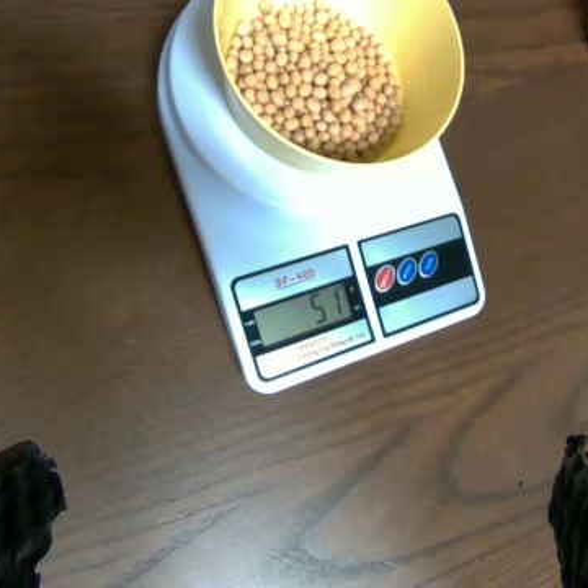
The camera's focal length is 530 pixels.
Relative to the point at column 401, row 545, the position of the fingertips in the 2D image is higher.
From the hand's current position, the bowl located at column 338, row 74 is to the right.
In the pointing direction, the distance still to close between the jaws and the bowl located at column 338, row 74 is 218 millimeters.
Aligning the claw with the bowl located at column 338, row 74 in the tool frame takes 15 millimeters to the right and 55 millimeters up.
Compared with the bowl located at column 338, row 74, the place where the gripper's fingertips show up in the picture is lower.
